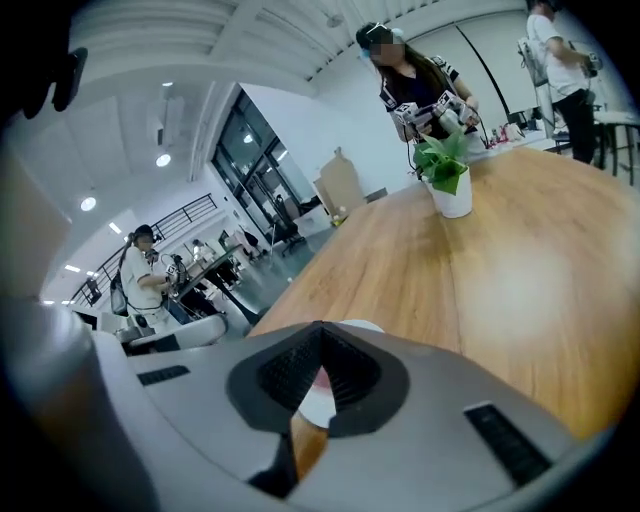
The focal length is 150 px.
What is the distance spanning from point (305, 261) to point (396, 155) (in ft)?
8.24

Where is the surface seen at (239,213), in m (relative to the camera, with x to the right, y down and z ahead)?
(-3.406, -1.618, 5.645)

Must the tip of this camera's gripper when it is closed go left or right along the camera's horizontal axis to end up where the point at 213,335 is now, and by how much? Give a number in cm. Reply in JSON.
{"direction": "left", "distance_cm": 10.8}

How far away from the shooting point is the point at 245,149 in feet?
13.45

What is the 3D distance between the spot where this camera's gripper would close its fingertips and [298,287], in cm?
41.2

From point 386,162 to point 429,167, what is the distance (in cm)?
279.6

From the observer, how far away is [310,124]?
8.441ft

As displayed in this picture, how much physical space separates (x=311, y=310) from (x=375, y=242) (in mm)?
276

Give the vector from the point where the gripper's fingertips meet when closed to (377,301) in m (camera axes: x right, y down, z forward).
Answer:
(0.109, 0.037, 0.159)

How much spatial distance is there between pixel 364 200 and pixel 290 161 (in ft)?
7.70

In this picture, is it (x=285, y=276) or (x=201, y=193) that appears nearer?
(x=285, y=276)

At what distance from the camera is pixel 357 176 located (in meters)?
2.84

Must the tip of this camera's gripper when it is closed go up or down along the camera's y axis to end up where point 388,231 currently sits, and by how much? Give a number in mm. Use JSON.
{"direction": "up", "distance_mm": 123}

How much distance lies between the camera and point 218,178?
5.13 meters

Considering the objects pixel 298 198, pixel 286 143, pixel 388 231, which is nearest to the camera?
pixel 388 231

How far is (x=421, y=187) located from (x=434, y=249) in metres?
0.52

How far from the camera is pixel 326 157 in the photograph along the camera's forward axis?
9.548ft

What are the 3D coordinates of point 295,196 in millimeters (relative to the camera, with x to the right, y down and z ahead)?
(-815, -1687, 4325)

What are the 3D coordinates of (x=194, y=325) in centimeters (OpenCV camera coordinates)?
(-13.4, 7.6, 12.1)

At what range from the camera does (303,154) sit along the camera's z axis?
10.089 feet

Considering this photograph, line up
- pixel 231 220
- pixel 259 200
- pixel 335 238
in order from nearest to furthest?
pixel 335 238 → pixel 259 200 → pixel 231 220

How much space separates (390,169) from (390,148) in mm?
385

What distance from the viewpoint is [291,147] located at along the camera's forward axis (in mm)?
3071

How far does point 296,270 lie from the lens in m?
2.49

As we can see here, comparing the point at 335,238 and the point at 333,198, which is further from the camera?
the point at 333,198

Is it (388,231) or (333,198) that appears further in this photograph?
(333,198)

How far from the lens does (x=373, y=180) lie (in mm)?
2773
